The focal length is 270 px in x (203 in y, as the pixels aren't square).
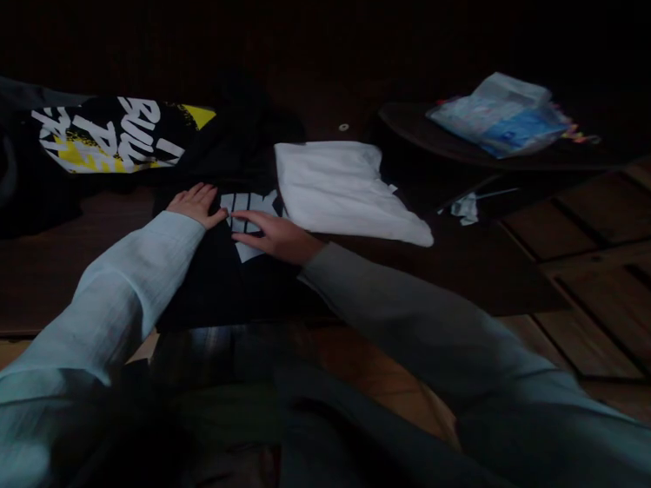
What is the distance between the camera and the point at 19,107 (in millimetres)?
236

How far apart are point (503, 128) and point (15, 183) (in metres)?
0.68

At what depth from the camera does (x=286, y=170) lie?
19.03 inches

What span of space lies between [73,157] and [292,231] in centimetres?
35.6

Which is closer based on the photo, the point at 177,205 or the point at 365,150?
the point at 177,205

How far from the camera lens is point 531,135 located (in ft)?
1.54

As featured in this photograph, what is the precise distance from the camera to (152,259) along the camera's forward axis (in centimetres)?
27.5

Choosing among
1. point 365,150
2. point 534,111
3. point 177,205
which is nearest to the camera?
point 177,205

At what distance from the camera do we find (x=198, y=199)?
15.41 inches

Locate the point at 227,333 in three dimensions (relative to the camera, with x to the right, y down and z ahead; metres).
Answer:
(-0.179, 0.225, 0.501)

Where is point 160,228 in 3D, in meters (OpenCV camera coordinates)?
(-0.210, -0.025, 0.312)

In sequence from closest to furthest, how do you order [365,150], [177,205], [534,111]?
[177,205], [534,111], [365,150]

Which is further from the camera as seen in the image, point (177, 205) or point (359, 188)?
point (359, 188)

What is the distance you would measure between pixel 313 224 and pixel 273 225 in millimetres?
114

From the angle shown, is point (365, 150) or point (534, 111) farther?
point (365, 150)

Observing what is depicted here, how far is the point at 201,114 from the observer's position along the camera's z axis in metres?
0.35

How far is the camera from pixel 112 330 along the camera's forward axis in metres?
0.21

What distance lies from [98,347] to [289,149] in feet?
1.63

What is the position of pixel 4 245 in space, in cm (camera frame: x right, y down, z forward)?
(-42.5, 1.0, 24.7)

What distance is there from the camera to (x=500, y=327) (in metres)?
0.33

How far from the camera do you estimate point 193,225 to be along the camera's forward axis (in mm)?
345

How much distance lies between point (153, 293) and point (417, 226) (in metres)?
0.43

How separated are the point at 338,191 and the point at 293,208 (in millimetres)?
98
